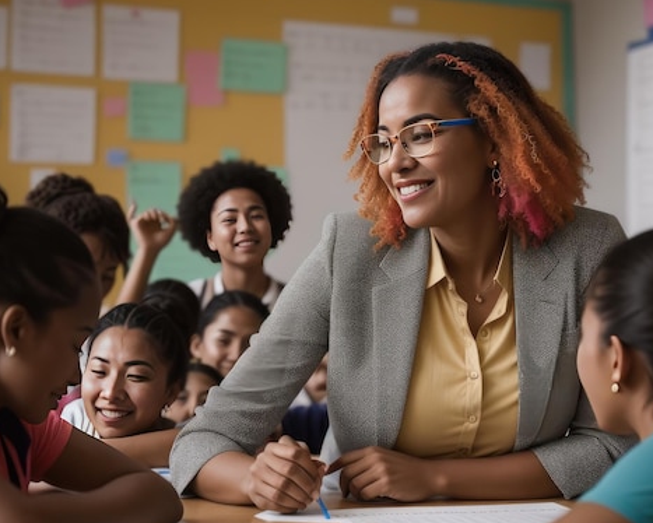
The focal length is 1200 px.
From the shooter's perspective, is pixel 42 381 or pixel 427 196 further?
pixel 427 196

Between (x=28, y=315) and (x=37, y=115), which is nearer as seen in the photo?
(x=28, y=315)

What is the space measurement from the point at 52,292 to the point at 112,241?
1760 millimetres

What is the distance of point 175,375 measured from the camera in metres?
2.60

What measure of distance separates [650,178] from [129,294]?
2508mm

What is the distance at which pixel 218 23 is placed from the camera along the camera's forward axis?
4.96m

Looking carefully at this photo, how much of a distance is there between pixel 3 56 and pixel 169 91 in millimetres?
665

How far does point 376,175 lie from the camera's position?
2.09 metres

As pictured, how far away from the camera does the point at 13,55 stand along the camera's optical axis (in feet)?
15.1

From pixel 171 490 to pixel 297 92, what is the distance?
3637 millimetres

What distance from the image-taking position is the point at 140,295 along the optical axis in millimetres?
3480

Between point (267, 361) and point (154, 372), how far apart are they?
67 centimetres

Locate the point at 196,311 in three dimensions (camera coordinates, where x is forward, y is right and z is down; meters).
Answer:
(3.33, -0.36, 0.14)

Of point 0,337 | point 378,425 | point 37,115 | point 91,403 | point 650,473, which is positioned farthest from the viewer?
point 37,115

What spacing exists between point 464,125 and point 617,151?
353 cm

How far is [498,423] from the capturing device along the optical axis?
1914 millimetres

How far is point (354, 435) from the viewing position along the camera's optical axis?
1.92m

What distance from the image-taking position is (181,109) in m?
4.88

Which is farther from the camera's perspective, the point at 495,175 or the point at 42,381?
the point at 495,175

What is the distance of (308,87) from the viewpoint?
16.8 ft

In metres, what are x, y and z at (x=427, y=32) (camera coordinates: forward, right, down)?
(5.39, 0.45, -1.02)

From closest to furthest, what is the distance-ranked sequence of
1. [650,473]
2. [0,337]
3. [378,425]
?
[650,473]
[0,337]
[378,425]

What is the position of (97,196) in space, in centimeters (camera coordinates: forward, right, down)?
(334, -64, -18)
